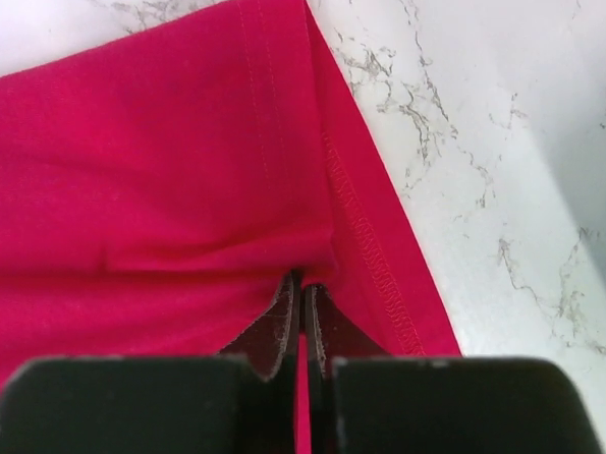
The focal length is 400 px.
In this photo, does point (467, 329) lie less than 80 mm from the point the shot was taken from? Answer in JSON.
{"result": false}
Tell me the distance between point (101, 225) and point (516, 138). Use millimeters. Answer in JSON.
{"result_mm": 160}
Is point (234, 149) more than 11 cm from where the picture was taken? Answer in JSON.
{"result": true}
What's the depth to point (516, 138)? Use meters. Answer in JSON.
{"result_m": 0.147}
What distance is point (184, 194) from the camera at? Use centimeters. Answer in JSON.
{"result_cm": 15.0}
